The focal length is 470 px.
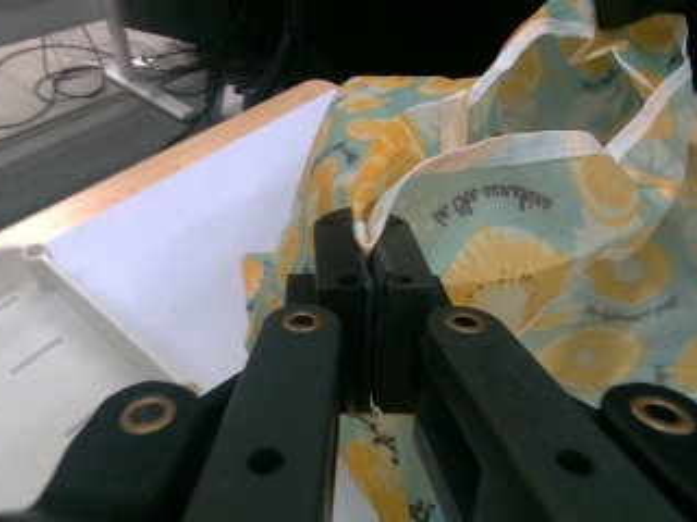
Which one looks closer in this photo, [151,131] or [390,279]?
[390,279]

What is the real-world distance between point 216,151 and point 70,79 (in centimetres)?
170.3

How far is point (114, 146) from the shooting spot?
4.993 ft

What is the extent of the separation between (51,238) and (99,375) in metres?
0.171

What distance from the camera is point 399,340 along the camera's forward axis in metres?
0.088

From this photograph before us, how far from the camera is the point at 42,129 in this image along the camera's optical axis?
5.051 feet

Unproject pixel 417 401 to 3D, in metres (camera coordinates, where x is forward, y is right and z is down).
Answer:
(0.087, 0.012, 0.026)

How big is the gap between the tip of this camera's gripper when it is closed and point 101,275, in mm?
316

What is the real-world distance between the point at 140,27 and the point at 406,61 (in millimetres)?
1193

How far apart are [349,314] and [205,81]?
2014 mm

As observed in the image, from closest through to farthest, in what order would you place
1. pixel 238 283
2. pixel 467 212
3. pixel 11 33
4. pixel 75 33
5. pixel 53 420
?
pixel 467 212 < pixel 53 420 < pixel 238 283 < pixel 11 33 < pixel 75 33

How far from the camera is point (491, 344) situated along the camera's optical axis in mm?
73

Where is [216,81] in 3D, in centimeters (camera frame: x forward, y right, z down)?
(184.6, -52.3, -71.3)

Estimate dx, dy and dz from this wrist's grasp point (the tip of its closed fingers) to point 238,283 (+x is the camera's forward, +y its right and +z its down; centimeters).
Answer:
(26.0, -8.6, 2.3)

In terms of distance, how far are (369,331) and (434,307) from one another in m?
0.013

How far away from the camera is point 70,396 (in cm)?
28.7

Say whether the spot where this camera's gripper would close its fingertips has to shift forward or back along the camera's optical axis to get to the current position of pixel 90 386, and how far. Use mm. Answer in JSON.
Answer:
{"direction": "forward", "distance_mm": 186}

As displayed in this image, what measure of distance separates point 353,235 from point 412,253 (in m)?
0.018

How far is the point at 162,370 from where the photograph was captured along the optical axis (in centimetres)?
27.2

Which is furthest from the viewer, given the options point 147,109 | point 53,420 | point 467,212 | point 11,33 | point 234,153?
point 147,109

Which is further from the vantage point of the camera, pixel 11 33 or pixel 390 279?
pixel 11 33

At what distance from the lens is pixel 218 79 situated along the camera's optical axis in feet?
6.090

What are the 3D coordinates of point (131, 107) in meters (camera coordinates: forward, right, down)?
(1.695, -0.798, -0.565)

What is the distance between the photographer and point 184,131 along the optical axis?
162.8 centimetres

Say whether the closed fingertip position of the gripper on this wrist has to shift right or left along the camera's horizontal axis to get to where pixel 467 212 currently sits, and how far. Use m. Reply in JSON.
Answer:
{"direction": "right", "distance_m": 0.040}

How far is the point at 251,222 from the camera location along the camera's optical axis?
0.417m

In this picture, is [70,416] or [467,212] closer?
[467,212]
